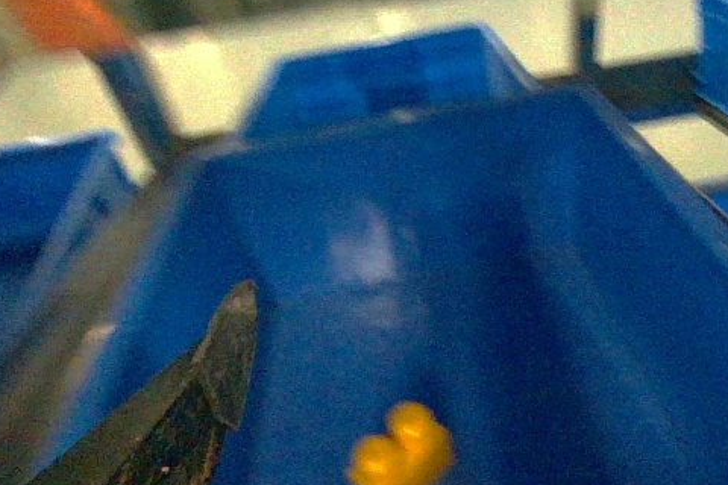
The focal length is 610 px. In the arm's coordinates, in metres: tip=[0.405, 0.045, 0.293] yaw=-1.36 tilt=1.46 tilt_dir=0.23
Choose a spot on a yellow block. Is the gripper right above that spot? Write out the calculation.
Yellow block: at (399, 458)
Going straight down, the gripper lands: below the picture
Offset right in the picture ~ -0.079 m
Offset up in the picture ~ 0.142 m
Picture right, in the arm's axes = (cos(yaw), sin(yaw)) = (cos(-1.36), sin(-1.36)) = (0.209, -0.978)
Picture up, in the arm's axes = (-sin(yaw), cos(yaw)) = (0.978, 0.209)
Move = offset right * picture right + offset up * picture up = -0.079 * (0.209, -0.978) + 0.142 * (0.978, 0.209) = (0.122, 0.107) m
New position = tip + move = (0.405, 0.045) + (0.122, 0.107) = (0.527, 0.152) m
Length of the move = sqrt(0.122**2 + 0.107**2) = 0.162 m
Lined up (within 0.02 m)? 0.162 >= 0.02, so no
